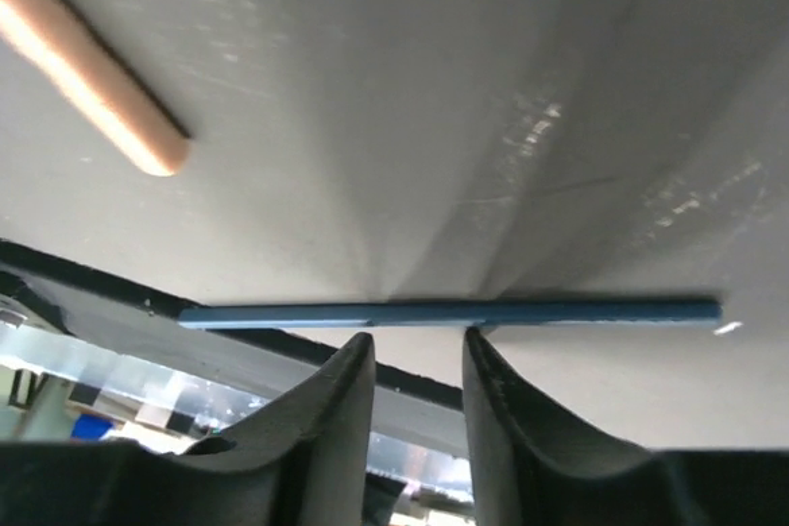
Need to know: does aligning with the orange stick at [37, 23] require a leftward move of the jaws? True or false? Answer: true
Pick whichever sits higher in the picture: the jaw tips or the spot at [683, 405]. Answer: the jaw tips
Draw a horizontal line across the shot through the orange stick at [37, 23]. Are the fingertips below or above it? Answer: below
